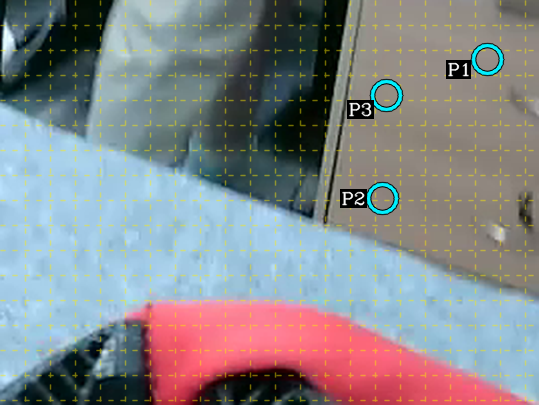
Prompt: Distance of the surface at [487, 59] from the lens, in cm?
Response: 96.4

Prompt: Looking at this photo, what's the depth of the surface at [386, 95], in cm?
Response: 102.2

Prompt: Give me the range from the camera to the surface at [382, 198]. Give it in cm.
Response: 109.9

